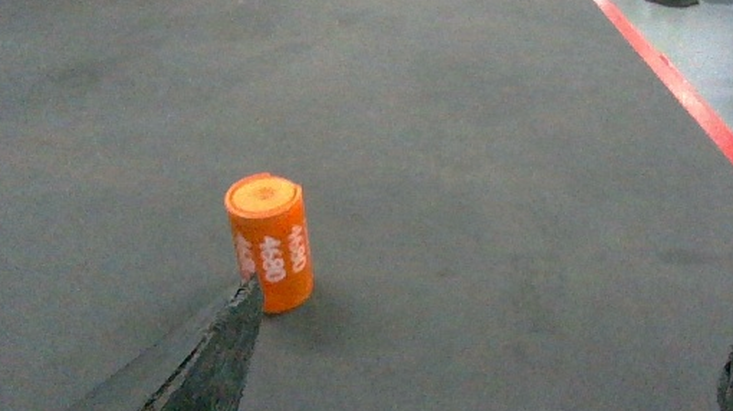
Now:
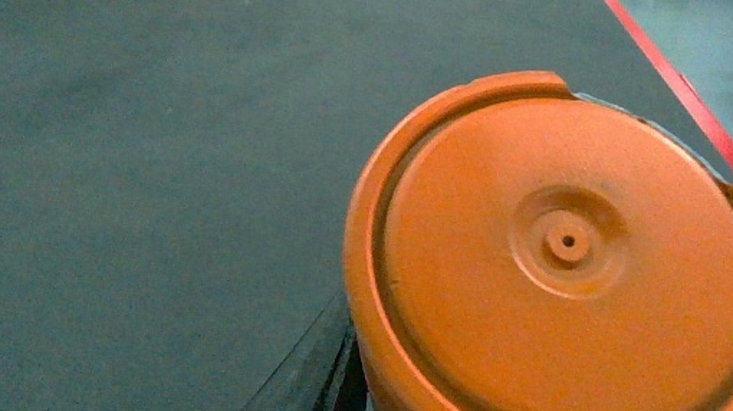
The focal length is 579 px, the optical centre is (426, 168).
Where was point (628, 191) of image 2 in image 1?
moved
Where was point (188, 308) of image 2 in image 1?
[170, 253]
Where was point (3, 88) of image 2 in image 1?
[1, 75]
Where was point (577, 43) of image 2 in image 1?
[561, 31]
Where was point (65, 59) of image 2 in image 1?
[62, 51]
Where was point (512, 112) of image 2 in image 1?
moved
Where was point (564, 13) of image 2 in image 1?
[549, 6]
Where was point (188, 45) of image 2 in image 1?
[182, 38]
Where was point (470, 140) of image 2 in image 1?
moved
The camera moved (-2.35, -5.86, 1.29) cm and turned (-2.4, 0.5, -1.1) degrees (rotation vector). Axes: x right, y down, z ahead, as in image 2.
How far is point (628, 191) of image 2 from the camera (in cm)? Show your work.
Same point in image 1: it moved, so can't triangulate
Depth by eye ≈ 6.5 cm
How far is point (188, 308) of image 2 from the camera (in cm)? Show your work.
Same point in image 1: (170, 253)
Lens distortion: small
With the camera's turn undone = (170, 253) rotated by (2.4, -0.5, 1.1) degrees = (164, 224)
Parallax in y = 224 − 308 = -84 px
Pixels from centre = 224 − 168 = 56 px
Depth = (focal length × move down − pixels from centre × move ahead) / parallax = (579 × (-5.86) − 56 × 1.29) / (-84) = (-3392.94 − 72.24) / (-84) = -3465.18 / (-84) = 41.3 cm
